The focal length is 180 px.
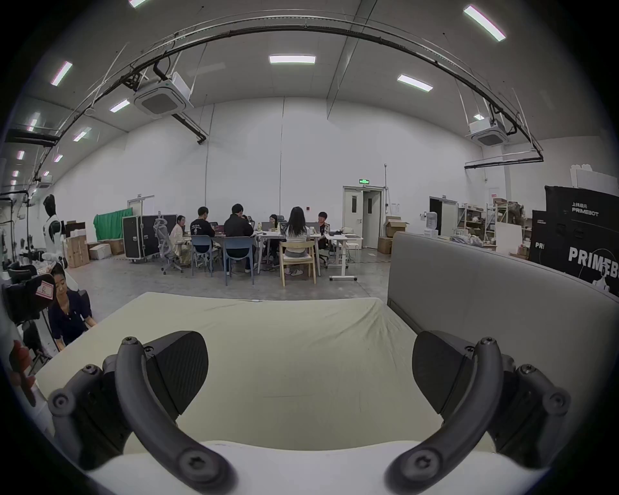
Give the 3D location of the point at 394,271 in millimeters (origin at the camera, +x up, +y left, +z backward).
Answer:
(-161, -573, -1150)

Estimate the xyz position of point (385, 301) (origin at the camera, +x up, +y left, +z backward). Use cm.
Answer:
(-71.7, -101.6, -225.1)

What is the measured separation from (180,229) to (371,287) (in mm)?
3965

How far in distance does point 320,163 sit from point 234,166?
2.838 meters

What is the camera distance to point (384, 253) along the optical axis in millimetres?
5693

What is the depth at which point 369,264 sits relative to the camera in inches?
170.37

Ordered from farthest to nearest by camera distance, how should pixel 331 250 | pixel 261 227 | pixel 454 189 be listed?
pixel 454 189 > pixel 331 250 > pixel 261 227

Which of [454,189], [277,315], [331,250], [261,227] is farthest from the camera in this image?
[454,189]

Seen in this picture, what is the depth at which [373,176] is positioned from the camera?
5.810 metres

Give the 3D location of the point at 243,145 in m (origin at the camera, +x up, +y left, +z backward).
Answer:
(3.396, 2.189, -5.252)

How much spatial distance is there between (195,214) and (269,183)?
109.39 inches

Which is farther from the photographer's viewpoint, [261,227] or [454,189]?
[454,189]

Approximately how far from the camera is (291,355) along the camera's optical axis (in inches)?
28.62

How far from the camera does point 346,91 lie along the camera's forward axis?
4.611 meters

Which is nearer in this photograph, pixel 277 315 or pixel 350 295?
pixel 277 315

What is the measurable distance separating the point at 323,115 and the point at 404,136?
319.3 centimetres

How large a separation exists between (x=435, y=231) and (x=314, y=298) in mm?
3595

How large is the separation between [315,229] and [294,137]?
368.0cm

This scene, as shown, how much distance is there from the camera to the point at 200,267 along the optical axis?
3.763 m

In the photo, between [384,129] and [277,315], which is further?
[384,129]

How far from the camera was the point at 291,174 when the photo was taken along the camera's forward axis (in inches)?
219.50

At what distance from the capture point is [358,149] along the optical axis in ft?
18.349

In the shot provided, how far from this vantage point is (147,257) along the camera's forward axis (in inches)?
168.18
